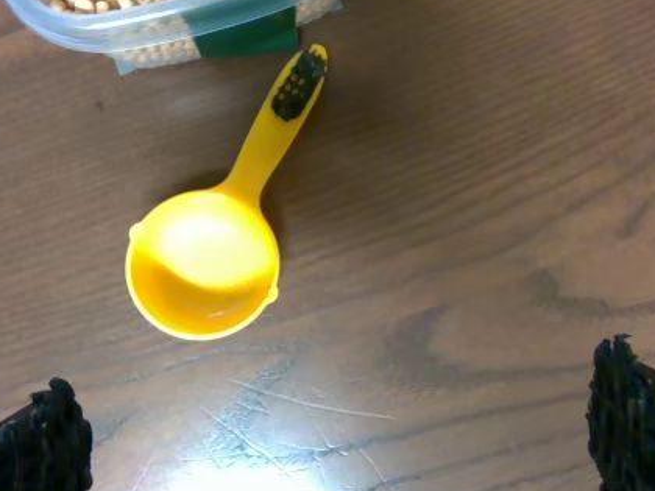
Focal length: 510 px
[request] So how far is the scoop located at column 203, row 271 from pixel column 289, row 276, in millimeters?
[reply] 43
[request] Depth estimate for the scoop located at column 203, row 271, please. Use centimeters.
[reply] 22.7
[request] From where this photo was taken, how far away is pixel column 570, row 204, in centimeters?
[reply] 25.8
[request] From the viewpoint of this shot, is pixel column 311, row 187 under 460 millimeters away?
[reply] Yes
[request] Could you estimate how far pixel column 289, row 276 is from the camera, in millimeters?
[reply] 249
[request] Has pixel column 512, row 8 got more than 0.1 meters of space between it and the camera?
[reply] Yes
